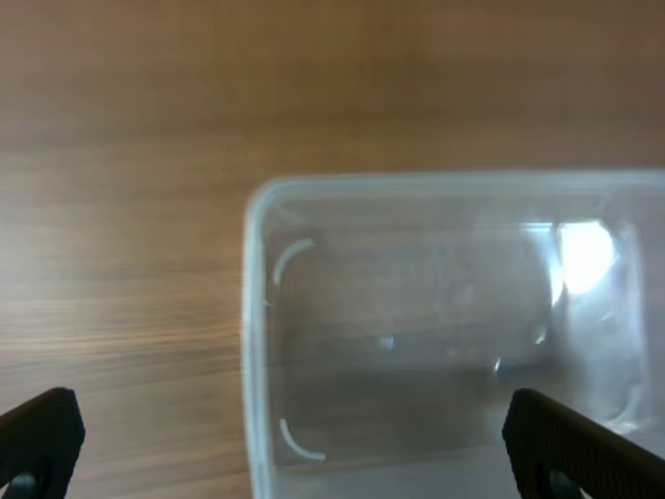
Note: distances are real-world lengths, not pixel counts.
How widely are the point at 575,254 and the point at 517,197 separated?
2.41 inches

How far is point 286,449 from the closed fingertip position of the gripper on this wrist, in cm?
21.3

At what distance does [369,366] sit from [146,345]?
0.144 metres

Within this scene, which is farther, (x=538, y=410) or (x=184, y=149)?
(x=184, y=149)

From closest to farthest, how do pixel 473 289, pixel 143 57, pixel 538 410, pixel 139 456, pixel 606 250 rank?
pixel 538 410, pixel 139 456, pixel 143 57, pixel 473 289, pixel 606 250

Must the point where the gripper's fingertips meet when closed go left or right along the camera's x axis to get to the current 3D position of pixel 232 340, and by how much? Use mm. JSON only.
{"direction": "left", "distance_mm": 56}

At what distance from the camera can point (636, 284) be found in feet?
1.158

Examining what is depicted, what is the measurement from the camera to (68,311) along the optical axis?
0.862 ft

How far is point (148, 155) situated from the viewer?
0.282 metres

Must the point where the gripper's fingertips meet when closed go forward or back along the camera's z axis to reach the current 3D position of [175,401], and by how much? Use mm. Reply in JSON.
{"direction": "forward", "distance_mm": 178}

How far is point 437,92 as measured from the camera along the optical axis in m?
0.330

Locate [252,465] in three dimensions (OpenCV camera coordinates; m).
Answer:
(-0.051, 0.136, 0.279)

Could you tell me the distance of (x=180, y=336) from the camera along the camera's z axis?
0.276m

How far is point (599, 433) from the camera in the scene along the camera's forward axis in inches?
2.93

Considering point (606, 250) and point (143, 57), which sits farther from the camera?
point (606, 250)

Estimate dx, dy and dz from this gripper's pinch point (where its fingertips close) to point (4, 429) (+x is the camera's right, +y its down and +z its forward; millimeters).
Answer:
(-45, -5, -27)

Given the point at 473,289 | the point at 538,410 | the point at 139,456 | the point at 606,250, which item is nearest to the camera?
the point at 538,410

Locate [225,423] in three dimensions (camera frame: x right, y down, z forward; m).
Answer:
(-0.068, 0.110, 0.278)

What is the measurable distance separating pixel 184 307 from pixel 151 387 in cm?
5.3

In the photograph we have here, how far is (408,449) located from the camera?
0.994 ft

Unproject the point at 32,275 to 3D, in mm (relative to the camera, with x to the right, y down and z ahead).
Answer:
(-184, 16, 260)

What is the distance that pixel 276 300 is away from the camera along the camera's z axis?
0.292 metres

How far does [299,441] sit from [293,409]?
0.021m

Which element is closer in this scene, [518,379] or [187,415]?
[187,415]

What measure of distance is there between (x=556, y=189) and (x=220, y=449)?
298 millimetres

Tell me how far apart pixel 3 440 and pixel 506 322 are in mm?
313

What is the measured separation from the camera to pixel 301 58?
0.310 m
